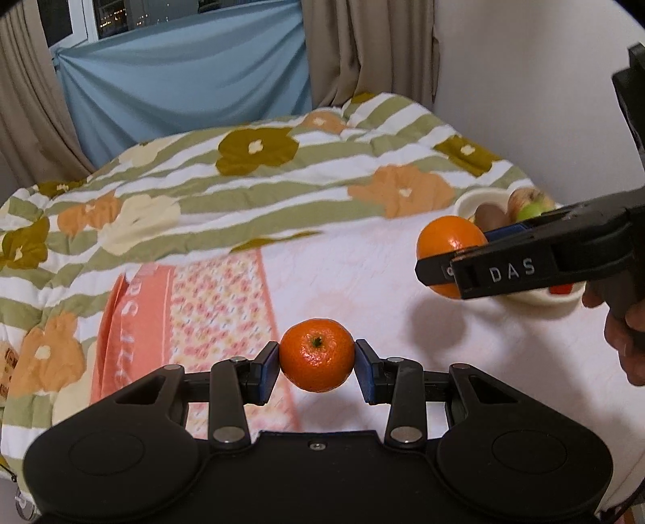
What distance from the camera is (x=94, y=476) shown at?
37mm

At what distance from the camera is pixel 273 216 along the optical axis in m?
0.685

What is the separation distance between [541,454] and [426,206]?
72.0cm

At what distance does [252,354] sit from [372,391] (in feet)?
0.569

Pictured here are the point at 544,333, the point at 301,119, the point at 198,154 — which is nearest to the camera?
the point at 544,333

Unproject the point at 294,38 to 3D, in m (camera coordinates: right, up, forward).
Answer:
(-0.112, 1.131, 1.064)

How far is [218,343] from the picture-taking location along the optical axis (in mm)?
267

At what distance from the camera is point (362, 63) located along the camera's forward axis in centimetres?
97.0

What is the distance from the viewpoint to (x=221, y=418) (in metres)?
0.069

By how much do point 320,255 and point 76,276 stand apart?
2.305 ft

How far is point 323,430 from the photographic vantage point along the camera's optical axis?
0.691ft

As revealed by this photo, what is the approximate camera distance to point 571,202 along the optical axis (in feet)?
2.498

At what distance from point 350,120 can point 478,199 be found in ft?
3.030

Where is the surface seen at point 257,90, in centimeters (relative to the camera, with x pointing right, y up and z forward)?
(-28.8, 90.6, 121.2)

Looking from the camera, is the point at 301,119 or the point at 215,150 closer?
the point at 215,150

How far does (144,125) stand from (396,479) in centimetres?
156.4

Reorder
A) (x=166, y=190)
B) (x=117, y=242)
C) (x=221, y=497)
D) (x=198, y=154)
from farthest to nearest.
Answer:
(x=198, y=154) → (x=166, y=190) → (x=117, y=242) → (x=221, y=497)

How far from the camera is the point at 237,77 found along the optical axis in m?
1.132

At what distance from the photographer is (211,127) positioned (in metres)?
1.253

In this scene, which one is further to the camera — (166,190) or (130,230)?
(166,190)

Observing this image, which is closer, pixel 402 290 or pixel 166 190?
pixel 402 290

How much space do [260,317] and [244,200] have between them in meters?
0.519

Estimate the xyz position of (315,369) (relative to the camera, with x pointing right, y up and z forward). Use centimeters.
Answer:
(-0.1, -4.1, 13.4)
